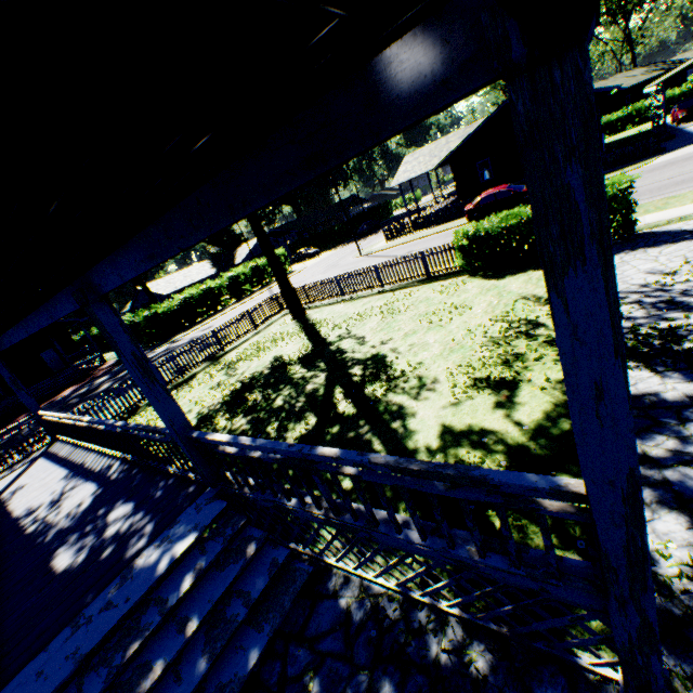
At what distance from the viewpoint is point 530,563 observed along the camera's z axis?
8.67 ft

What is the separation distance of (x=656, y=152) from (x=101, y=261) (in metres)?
29.7

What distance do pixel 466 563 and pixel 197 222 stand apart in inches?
138

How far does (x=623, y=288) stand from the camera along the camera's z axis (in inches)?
321

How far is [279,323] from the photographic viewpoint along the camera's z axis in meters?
19.4

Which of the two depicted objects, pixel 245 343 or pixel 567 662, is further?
pixel 245 343

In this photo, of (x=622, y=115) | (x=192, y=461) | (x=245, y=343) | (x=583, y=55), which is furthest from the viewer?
(x=622, y=115)

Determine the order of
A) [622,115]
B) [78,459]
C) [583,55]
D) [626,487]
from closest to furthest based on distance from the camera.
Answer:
[583,55], [626,487], [78,459], [622,115]

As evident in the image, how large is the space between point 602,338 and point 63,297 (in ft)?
20.3

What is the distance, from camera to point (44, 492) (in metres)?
7.92

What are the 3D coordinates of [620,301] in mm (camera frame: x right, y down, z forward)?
(6084, -996, 7680)

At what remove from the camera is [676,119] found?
28.2 meters

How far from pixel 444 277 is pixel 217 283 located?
27945mm

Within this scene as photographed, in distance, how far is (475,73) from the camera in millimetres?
1342

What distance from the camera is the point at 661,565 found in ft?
10.7

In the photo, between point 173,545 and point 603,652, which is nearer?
point 603,652

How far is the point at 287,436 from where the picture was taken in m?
8.00

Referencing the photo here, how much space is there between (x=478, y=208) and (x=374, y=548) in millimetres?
24210

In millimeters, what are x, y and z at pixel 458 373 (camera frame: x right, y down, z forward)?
(2449, 580, 7570)

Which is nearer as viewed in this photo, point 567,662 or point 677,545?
point 567,662

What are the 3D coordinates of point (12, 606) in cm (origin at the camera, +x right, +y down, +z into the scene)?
(-456, 356, 473)

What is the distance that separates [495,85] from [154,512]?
86926 mm

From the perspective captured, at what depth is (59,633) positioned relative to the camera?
398 cm
